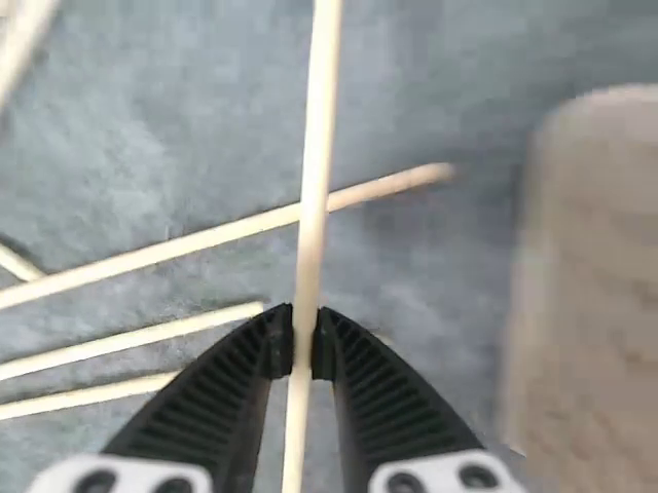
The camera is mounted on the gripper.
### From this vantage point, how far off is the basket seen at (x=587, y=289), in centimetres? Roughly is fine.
13 cm

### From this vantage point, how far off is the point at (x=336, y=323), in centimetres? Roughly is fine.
13 cm

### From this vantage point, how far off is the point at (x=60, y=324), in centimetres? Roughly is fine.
17 cm

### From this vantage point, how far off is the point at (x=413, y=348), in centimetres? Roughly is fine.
18 cm

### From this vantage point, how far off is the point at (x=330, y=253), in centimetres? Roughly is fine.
16 cm

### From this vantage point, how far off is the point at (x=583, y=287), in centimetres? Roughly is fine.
13 cm

